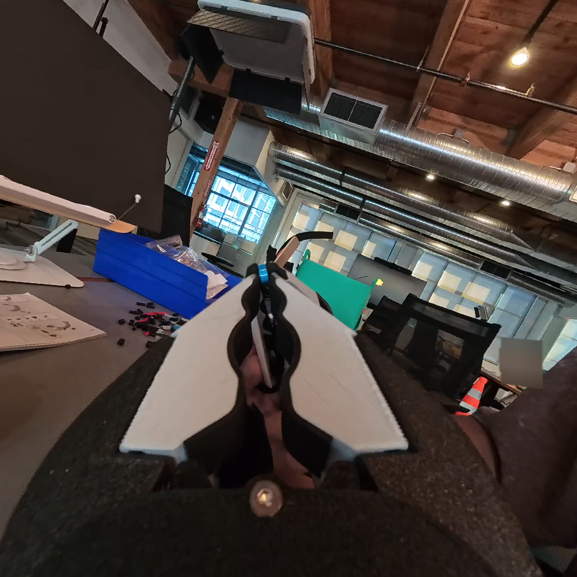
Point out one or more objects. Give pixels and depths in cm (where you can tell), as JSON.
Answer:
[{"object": "blue plastic bin", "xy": [153, 270], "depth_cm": 60.2}, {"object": "open instruction booklet", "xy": [31, 322], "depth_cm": 32.3}, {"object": "grey table", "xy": [31, 373], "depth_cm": 24.8}, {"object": "small blue plastic pin", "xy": [262, 272]}]

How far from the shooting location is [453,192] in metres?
5.005

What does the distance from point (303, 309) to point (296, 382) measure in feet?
0.113

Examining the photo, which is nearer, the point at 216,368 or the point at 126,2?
the point at 216,368

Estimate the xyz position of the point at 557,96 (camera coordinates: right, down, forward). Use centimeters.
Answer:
(245.8, -174.2, 305.6)

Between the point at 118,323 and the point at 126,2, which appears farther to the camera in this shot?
the point at 126,2

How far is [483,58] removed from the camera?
118.44 inches

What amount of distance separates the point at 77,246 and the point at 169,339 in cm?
395.1

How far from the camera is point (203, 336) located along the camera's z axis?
91 mm

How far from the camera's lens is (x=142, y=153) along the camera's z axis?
56.6 cm

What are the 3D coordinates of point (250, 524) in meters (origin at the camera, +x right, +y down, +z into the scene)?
(-0.006, 0.039, 0.046)

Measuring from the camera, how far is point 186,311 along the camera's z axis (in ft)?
1.951

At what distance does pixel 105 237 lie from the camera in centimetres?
61.8

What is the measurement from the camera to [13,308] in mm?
334

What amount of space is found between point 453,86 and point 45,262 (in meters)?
4.135

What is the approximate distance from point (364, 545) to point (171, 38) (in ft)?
19.466

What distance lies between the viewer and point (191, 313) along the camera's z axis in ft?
1.942
